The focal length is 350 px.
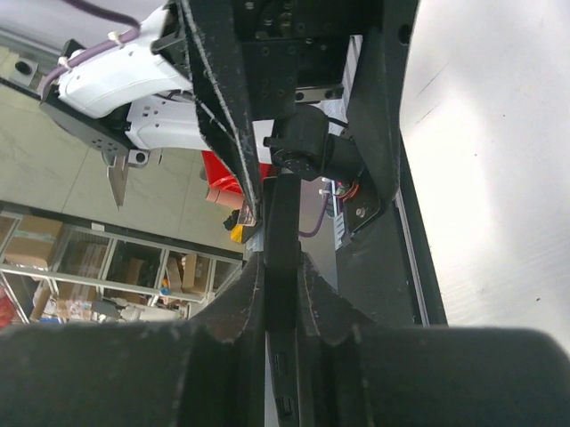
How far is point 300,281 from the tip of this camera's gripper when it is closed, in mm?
43

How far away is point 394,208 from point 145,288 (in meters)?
2.389

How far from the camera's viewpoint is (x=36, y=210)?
2325 millimetres

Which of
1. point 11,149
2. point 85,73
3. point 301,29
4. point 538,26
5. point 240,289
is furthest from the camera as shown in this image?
point 11,149

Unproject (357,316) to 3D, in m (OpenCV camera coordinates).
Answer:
(0.017, 0.023, 0.081)

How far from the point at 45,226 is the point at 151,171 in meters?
0.807

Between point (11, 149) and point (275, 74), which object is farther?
point (11, 149)

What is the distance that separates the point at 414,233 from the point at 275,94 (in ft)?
0.836

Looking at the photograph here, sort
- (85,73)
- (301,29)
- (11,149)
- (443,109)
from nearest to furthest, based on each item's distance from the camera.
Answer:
(301,29) < (85,73) < (443,109) < (11,149)

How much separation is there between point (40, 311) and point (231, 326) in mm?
2968

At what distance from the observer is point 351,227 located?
19.27 inches

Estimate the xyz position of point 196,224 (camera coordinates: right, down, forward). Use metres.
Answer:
(-0.701, 0.051, 2.721)

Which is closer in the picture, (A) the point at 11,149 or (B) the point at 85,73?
(B) the point at 85,73

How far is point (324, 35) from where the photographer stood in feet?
0.612

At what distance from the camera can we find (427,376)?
0.101 ft

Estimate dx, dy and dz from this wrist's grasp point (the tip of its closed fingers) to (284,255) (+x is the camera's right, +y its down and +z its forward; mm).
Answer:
(1, -4, -27)

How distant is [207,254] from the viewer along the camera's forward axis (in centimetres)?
273.6

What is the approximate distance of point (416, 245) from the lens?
0.383 m

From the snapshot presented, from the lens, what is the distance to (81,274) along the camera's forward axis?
7.980 feet

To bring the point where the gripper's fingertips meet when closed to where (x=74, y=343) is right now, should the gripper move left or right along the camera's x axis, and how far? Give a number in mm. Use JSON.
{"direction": "left", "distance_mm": 19}

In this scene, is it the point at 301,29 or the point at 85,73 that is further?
the point at 85,73

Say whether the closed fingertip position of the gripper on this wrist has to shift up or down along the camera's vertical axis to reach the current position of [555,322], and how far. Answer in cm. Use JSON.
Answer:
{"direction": "down", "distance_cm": 5.5}

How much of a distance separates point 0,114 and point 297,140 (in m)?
2.917

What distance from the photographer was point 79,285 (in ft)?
7.941

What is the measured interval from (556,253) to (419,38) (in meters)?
0.348

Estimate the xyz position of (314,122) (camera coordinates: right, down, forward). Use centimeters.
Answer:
(3.7, -12.2, 44.3)

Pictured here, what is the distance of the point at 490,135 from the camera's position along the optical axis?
0.325m
